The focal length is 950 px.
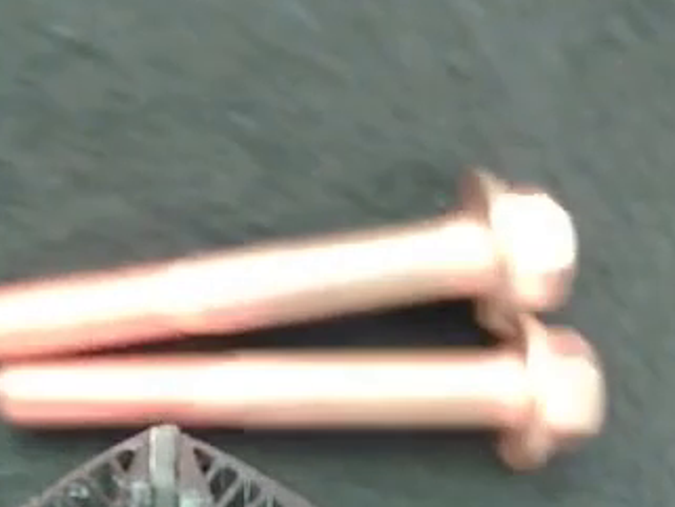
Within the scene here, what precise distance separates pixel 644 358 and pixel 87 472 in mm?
82

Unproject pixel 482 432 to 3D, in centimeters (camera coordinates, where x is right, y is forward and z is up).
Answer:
(2.1, 14.1, -2.6)

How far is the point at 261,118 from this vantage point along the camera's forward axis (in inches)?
5.11

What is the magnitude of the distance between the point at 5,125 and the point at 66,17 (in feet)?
0.053

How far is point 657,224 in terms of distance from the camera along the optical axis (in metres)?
0.144

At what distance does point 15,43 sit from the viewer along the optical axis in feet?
0.407

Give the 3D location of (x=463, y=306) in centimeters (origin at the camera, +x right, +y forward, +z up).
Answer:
(1.8, 14.2, -0.8)

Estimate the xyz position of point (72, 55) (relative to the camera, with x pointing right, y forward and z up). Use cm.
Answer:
(-3.5, 12.5, 2.6)

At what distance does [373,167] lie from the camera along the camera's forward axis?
134 mm

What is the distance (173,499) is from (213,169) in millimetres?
44

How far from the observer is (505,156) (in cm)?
13.8

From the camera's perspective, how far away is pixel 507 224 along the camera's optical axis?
132 millimetres

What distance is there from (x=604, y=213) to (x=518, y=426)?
0.033m

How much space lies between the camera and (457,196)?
0.450 ft

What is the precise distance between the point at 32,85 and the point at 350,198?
45 millimetres

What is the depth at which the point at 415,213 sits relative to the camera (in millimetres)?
136

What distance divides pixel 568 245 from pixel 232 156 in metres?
0.047

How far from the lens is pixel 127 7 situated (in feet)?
0.415
